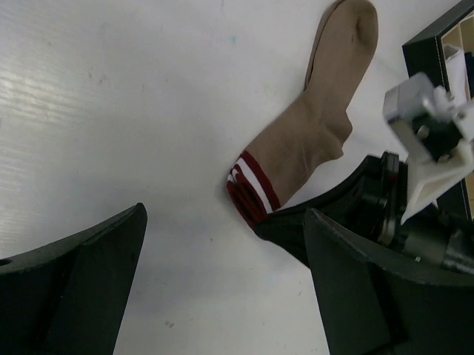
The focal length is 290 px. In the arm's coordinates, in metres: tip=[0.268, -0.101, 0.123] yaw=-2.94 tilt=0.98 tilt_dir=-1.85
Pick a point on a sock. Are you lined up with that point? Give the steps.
Sock: pixel (308, 134)
Going straight down, the gripper lands at: (152, 194)
Error right in the picture: about 0.176 m
Error up in the picture: about 0.060 m
Picture right, in the arm's axes = (cos(yaw), sin(yaw)) = (cos(-2.94), sin(-2.94)) = (-0.980, -0.200)
Picture up, in the arm's axes = (-sin(yaw), cos(yaw)) = (0.200, -0.980)
Move = error right * picture right + error up * picture up = 0.176 * (-0.980, -0.200) + 0.060 * (0.200, -0.980) = (-0.160, -0.094) m
Target = tip + move = (0.268, -0.101) + (-0.160, -0.094) = (0.108, -0.195) m
Distance to move = sqrt((-0.160)^2 + (-0.094)^2) = 0.186 m
Lined up (within 0.02 m)? 0.186 >= 0.02, so no
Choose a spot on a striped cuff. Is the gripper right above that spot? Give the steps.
Striped cuff: pixel (254, 197)
Going straight down, the gripper lands at: (152, 194)
Error right in the picture: about 0.086 m
Error up in the picture: about -0.005 m
Picture right, in the arm's axes = (cos(yaw), sin(yaw)) = (cos(-2.94), sin(-2.94)) = (-0.980, -0.200)
Picture up, in the arm's axes = (-sin(yaw), cos(yaw)) = (0.200, -0.980)
Move = error right * picture right + error up * picture up = 0.086 * (-0.980, -0.200) + (-0.005) * (0.200, -0.980) = (-0.085, -0.012) m
Target = tip + move = (0.268, -0.101) + (-0.085, -0.012) = (0.183, -0.113) m
Distance to move = sqrt((-0.085)^2 + (-0.012)^2) = 0.086 m
Lined up (within 0.02 m)? 0.086 >= 0.02, so no
